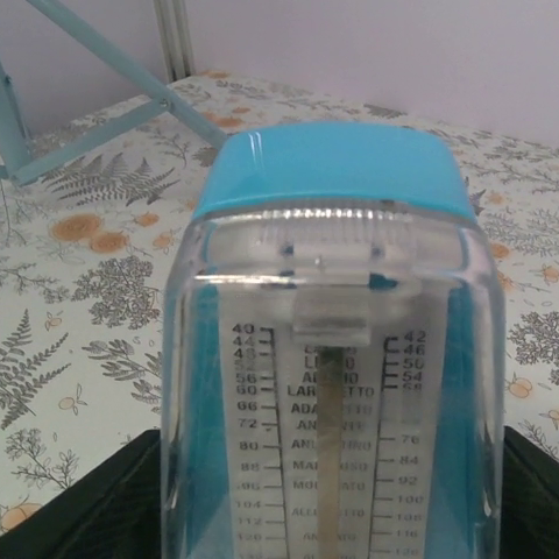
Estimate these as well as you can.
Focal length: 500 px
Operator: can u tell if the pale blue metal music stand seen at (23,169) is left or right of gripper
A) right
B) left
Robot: B)
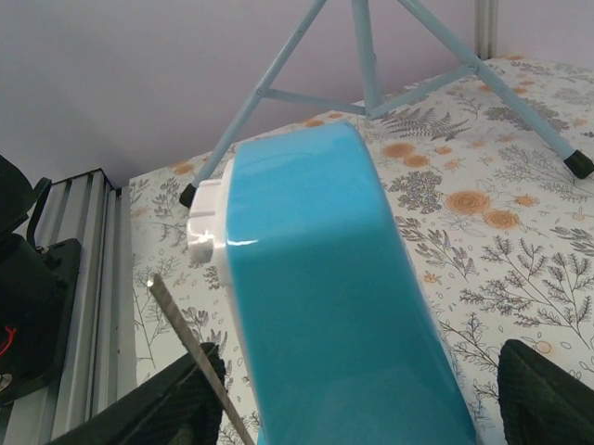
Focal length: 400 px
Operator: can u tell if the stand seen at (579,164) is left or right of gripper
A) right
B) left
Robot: A)
